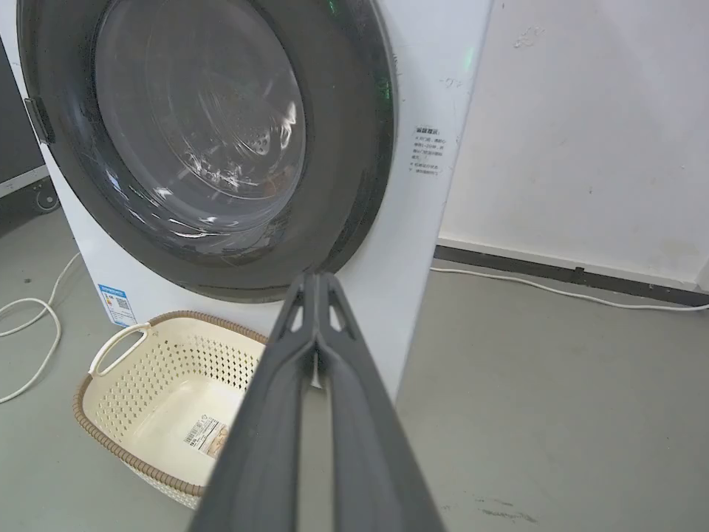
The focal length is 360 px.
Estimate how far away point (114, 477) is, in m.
0.552
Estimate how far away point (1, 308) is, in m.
0.870
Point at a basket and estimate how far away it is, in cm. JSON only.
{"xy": [156, 405], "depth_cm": 64.6}
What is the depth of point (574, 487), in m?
0.541
